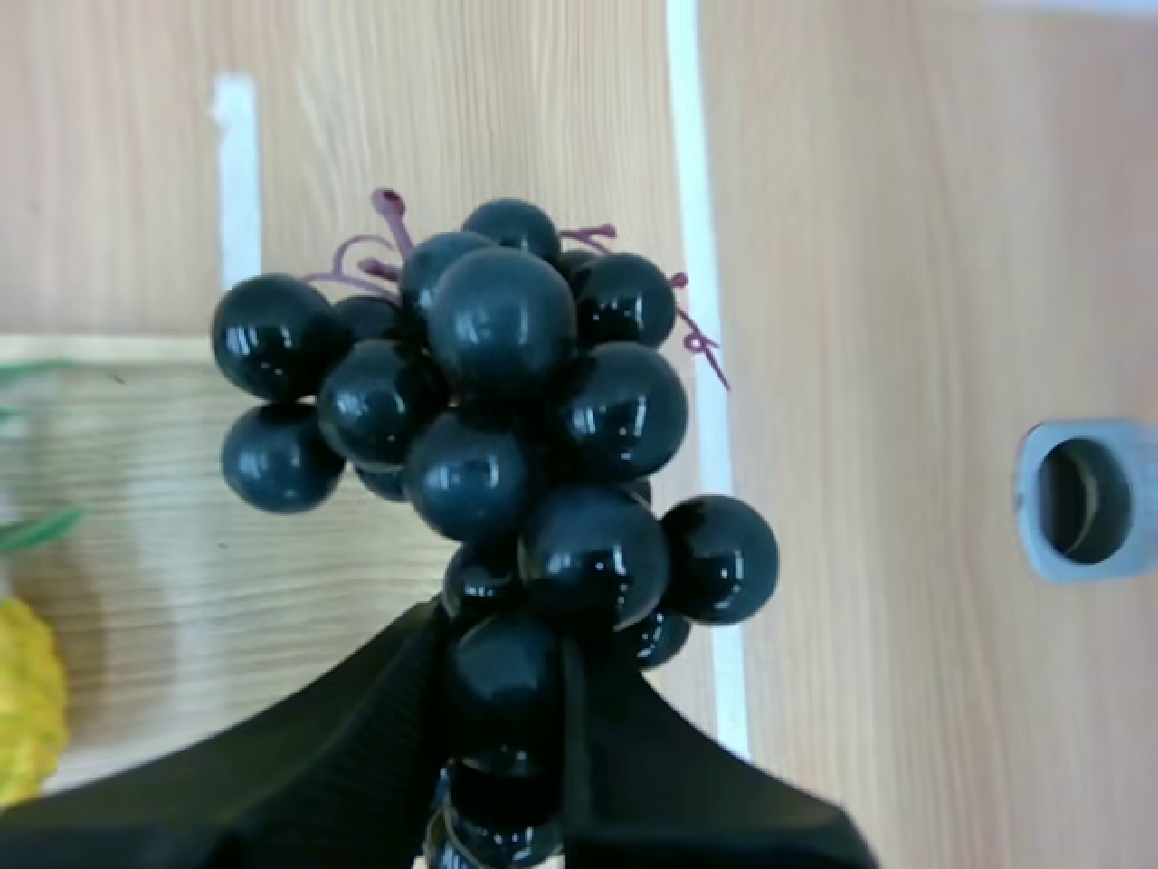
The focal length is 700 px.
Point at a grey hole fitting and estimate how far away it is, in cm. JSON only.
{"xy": [1084, 500], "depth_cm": 30.7}
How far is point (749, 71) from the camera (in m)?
0.282
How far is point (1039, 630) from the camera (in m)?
0.299
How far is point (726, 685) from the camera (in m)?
0.267
